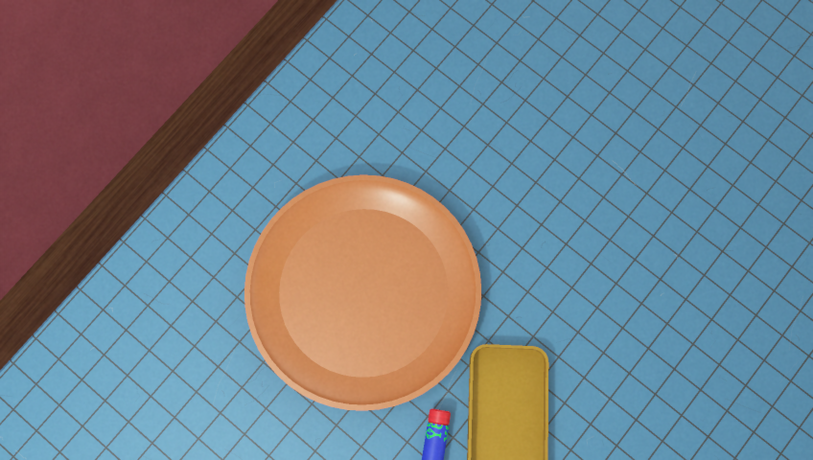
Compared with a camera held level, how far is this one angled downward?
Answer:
79°
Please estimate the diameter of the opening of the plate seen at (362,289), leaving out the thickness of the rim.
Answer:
14.9 cm
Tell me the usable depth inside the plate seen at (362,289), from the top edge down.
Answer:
1.0 cm
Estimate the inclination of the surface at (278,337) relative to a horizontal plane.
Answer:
25°
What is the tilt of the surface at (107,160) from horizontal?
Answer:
90°
